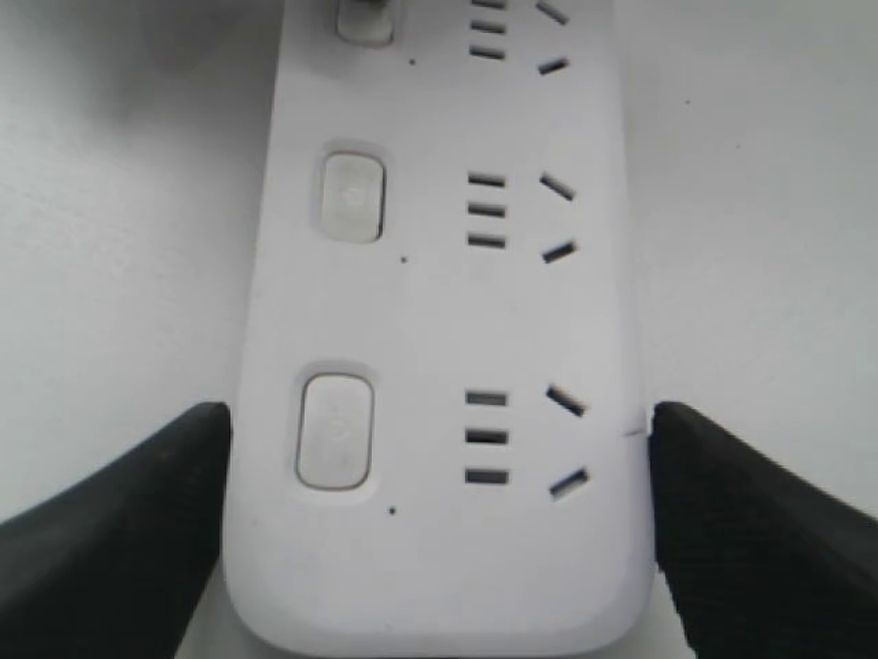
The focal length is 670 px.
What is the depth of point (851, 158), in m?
0.184
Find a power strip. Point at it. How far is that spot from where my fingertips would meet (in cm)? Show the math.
Where the fingertips would meet: pixel (446, 479), depth ≈ 12.0 cm
Power strip: pixel (449, 507), depth ≈ 10.7 cm
Ahead = object depth - fingertip depth = 10.7 - 12.0 = -1.3 cm
Right of the fingertips ≈ 0.0 cm
Down from the fingertips ≈ 0.1 cm
Straight-line distance = √(ahead² + right² + down²) = √((-1.3)² + 0.0² + 0.1²) = 1.3 cm
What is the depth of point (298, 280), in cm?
11.5
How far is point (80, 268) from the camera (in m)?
0.131
